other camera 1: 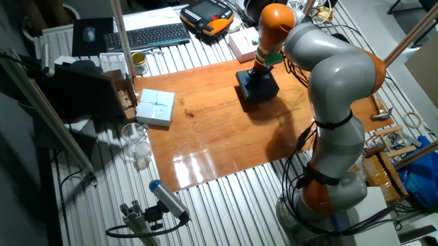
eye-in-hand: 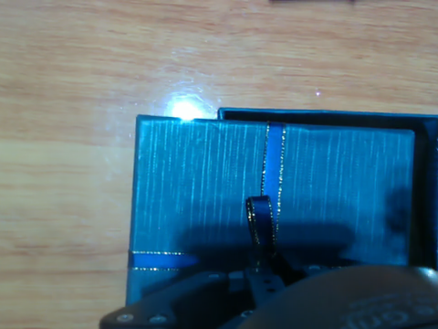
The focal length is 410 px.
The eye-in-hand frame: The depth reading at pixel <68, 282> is 13 in.
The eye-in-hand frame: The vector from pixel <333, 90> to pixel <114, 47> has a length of 7 in.
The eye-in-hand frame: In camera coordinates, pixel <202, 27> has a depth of 13 in.
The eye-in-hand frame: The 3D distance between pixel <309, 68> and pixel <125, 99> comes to 6 in.
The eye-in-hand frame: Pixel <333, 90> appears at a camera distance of 14 in.
